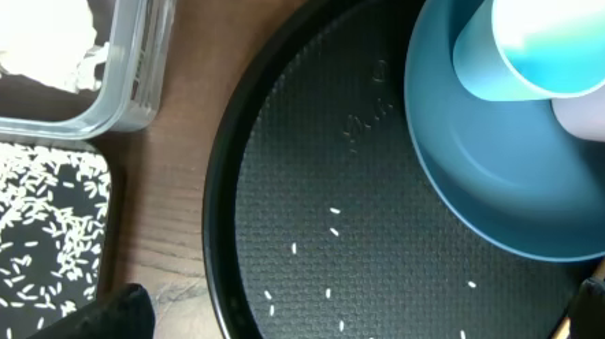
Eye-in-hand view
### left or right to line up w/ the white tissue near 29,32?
Left

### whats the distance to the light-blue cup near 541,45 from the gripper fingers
220 millimeters

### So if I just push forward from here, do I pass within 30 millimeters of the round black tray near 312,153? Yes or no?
No

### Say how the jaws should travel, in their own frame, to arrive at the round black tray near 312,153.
32 millimeters to the left, 56 millimeters down, 182 millimeters forward

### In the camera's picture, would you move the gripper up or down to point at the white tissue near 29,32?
Up

